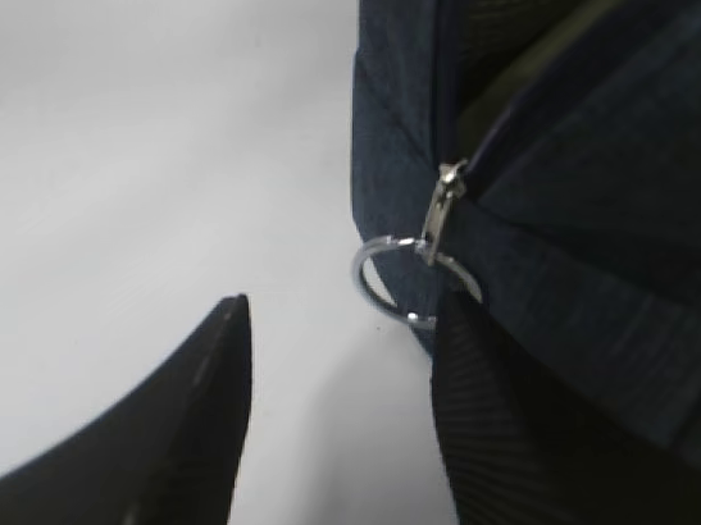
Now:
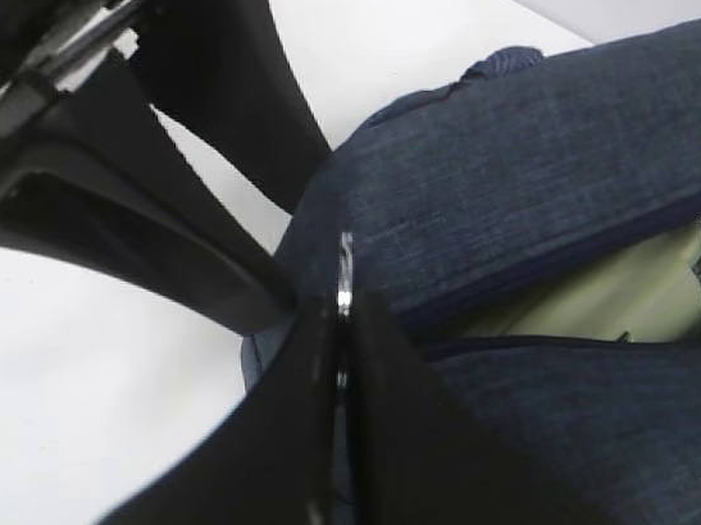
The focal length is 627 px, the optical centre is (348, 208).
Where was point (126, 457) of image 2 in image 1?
hidden
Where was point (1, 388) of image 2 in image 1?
[36, 298]
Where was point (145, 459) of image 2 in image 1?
hidden
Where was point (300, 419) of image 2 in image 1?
on the gripper
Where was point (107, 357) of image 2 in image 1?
[165, 248]
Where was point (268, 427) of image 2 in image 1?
on the gripper
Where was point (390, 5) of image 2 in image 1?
out of view
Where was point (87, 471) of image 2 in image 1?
hidden
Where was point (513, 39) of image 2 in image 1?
out of view
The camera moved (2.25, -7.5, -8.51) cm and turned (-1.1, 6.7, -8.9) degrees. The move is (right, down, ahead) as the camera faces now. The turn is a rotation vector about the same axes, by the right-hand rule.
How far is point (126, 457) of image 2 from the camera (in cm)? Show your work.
In image 1: hidden, so can't triangulate
Estimated depth ≈ 27.8 cm
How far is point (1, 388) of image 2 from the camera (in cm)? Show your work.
In image 1: (36, 298)
Lens distortion: small
With the camera's turn undone = (36, 298) rotated by (1.1, -6.7, 8.9) degrees = (-71, 233)
Shift in y = 233 - 388 = -155 px
Pixels from centre = 233 - 208 = 25 px
Depth = (focal length · move down - pixels from centre · move ahead) / shift = (627 · (-7.5) - 25 · (-8.51)) / (-155) = (-4702.5 - (-212.75)) / (-155) = -4489.75 / (-155) = 29.0 cm
